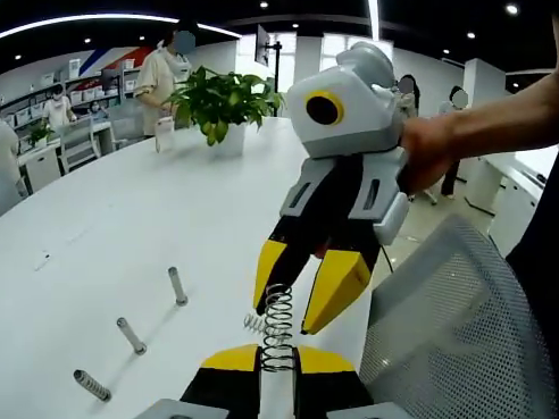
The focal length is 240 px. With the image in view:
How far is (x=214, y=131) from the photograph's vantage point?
0.730 meters

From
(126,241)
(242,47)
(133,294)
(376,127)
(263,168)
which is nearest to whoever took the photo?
(376,127)

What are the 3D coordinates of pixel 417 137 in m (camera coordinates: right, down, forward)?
(0.121, -0.067, 0.182)

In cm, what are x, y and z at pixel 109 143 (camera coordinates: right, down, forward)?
(-208.2, -88.0, 235.6)

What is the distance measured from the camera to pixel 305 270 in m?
0.355

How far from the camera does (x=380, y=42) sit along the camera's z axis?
3939 millimetres

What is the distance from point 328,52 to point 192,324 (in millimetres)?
5915

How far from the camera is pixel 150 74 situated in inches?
46.46

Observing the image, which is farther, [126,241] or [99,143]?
[99,143]

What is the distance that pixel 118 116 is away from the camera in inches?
78.58

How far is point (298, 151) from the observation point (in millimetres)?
956

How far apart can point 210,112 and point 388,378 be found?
0.787 meters

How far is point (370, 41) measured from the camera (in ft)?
13.305

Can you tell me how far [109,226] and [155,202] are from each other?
0.129 meters

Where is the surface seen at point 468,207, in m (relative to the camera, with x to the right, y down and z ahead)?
(2.768, -0.125, 2.731)

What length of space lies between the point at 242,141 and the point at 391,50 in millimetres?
5088

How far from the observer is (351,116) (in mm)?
146

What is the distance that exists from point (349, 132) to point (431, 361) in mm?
266

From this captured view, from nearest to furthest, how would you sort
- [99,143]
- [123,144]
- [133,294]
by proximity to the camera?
1. [133,294]
2. [123,144]
3. [99,143]

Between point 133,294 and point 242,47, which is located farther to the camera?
point 242,47

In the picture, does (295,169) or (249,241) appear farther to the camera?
(295,169)

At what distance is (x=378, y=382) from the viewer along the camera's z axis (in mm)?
230

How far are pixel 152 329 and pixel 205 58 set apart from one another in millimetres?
6909
